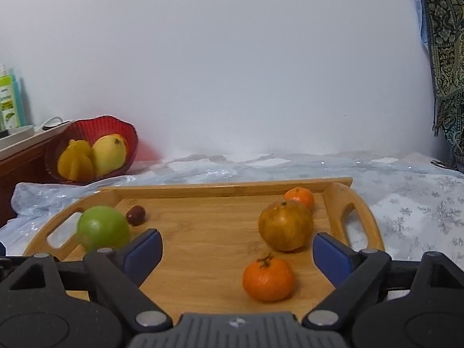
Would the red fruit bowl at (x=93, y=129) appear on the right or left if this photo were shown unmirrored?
Left.
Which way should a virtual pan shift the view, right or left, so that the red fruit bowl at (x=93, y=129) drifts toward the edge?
Right.
